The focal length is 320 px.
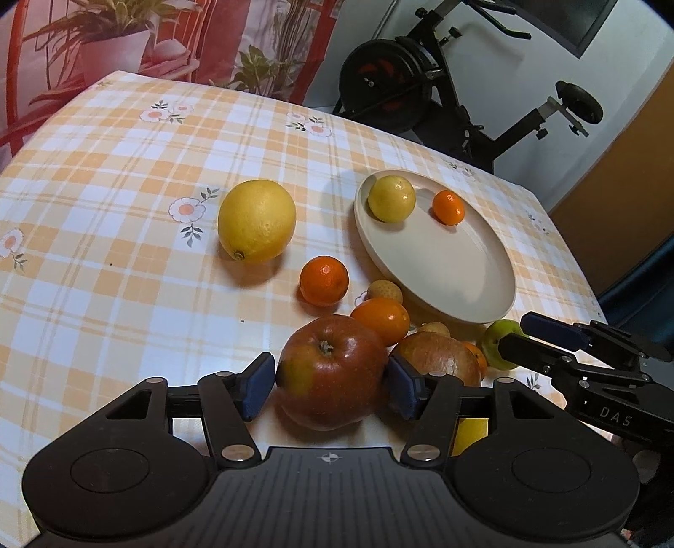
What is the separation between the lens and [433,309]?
0.237 m

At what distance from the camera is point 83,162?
22.2cm

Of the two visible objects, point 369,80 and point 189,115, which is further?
point 369,80

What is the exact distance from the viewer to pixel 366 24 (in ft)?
3.798

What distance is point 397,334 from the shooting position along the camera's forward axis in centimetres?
19.8

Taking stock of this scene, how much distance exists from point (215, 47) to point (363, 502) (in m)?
0.781

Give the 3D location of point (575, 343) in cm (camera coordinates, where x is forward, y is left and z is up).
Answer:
(17.9, -18.4, -4.3)

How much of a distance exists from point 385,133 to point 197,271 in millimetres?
386

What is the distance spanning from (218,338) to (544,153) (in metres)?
1.514

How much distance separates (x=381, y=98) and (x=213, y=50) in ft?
2.958

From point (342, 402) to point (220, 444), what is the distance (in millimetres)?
80

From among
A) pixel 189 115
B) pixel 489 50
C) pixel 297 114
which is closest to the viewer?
pixel 189 115

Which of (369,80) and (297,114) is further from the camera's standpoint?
(369,80)

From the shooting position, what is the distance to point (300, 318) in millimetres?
221

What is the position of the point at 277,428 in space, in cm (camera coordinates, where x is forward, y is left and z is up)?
(17.3, 3.1, -8.5)

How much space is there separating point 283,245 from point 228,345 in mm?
78

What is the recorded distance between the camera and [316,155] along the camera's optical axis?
346mm

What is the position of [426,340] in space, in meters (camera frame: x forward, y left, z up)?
(0.184, -0.058, -0.034)

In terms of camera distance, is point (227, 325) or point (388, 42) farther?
point (388, 42)

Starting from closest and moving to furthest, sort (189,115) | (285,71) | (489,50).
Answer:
(189,115), (285,71), (489,50)

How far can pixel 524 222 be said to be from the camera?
0.472 meters

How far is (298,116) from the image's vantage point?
394mm

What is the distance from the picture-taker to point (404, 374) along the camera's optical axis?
0.387 feet
